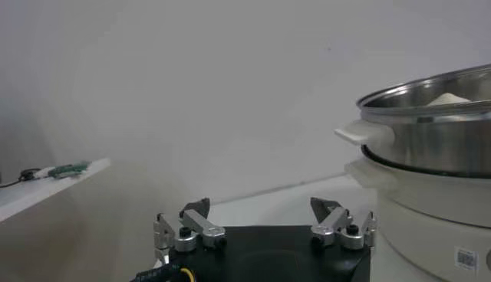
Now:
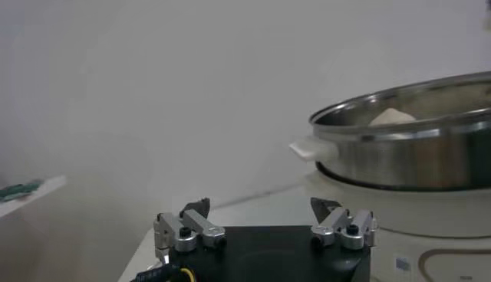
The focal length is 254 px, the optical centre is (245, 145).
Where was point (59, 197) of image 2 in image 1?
[103, 179]
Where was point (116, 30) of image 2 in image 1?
[158, 17]
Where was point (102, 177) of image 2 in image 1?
[142, 161]
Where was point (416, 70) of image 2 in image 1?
[475, 53]
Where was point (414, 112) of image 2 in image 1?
[473, 97]
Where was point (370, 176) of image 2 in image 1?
[430, 161]
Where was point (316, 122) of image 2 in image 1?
[365, 105]
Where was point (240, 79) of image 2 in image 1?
[278, 65]
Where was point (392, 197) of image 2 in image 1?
[456, 184]
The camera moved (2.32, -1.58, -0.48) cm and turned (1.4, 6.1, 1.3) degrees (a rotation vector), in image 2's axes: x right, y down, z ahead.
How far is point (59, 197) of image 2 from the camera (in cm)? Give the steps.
Match in image 1: (103, 179)
Lens distortion: small
With the camera's turn undone = (103, 179) rotated by (-1.4, -6.1, -1.3) degrees = (65, 192)
Parallax in x = 65 − 59 = 6 px, too small to triangulate
Depth ≈ 66.8 cm
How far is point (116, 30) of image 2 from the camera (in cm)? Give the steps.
Match in image 1: (158, 17)
Lens distortion: small
With the camera's turn undone = (158, 17) rotated by (-1.4, -6.1, -1.3) degrees = (125, 22)
Parallax in x = 125 − 116 = 9 px, too small to triangulate
Depth ≈ 58.7 cm
